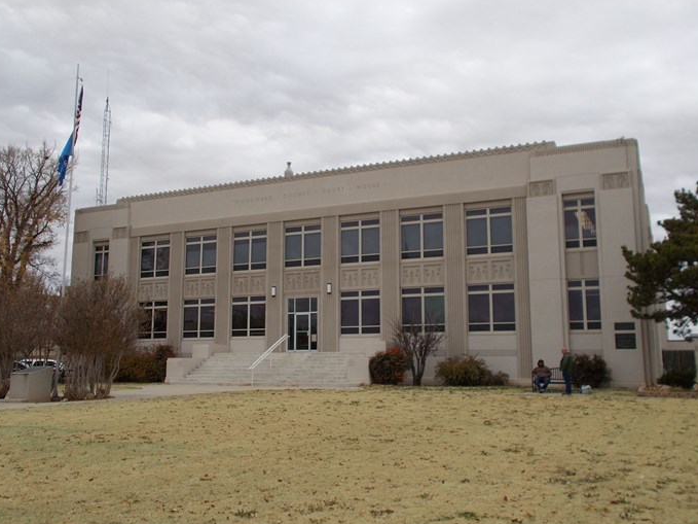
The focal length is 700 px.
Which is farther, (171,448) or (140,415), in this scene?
(140,415)

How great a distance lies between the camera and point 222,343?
117 feet

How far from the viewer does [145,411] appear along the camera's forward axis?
1748cm

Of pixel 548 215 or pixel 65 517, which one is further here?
pixel 548 215

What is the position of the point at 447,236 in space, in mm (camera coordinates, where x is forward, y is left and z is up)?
(31038, -4344, 1131)

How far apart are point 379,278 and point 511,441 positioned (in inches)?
817

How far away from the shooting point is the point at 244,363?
32753 millimetres

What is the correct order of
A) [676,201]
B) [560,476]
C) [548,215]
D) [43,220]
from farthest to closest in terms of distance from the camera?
[43,220]
[548,215]
[676,201]
[560,476]

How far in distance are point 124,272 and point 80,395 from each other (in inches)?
703

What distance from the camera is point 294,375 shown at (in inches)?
1170

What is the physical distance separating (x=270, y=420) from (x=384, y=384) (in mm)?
13859

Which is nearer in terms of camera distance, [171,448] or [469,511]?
[469,511]

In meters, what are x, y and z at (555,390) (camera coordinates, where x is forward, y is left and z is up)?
(24.45, -7.16, -4.45)

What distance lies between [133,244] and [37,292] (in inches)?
562

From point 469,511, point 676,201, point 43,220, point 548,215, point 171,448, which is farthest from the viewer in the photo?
point 43,220

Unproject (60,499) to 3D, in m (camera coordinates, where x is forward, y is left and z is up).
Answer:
(8.91, 3.65, -3.00)

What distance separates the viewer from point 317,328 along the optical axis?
110 feet

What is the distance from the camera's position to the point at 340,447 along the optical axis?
454 inches

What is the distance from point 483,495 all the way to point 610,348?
20852 mm

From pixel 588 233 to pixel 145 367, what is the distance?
21.2 meters

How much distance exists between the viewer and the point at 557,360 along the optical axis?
1099 inches

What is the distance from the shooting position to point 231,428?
13840mm

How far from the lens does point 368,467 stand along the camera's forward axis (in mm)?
9908
